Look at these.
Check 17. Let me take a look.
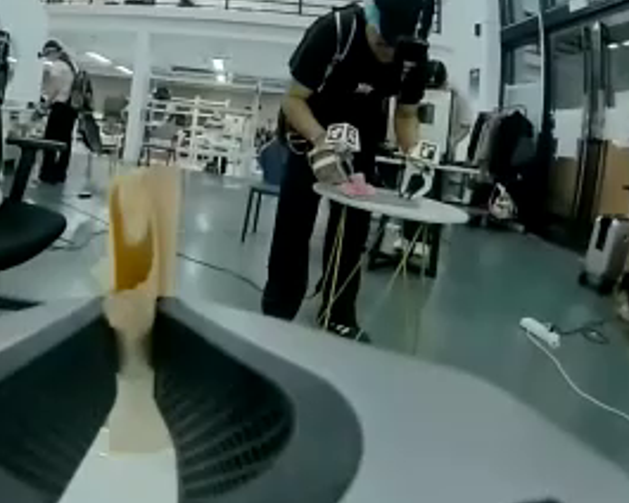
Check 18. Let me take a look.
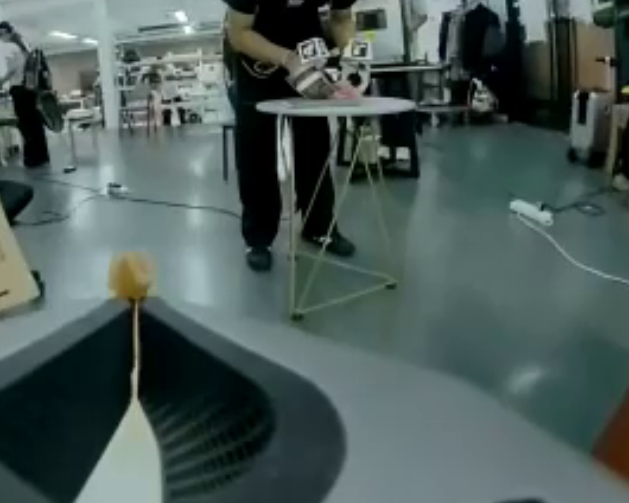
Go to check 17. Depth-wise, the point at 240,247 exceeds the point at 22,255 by 178.8 centimetres.
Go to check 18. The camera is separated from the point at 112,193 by 215.9 centimetres.
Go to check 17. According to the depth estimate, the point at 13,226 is 80.5 centimetres from the camera.
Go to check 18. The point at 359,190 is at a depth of 241.7 centimetres.
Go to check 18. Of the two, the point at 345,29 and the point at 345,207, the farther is the point at 345,207.
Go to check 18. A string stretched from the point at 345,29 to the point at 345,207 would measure 106.1 centimetres.
